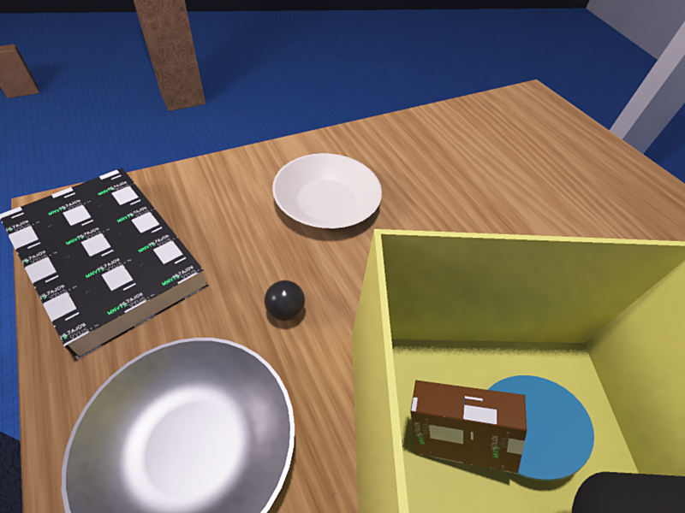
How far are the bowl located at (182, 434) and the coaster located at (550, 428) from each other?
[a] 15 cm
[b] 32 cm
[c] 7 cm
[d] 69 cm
b
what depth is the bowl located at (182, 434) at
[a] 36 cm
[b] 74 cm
a
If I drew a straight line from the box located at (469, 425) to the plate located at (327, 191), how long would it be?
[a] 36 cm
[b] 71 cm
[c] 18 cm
a
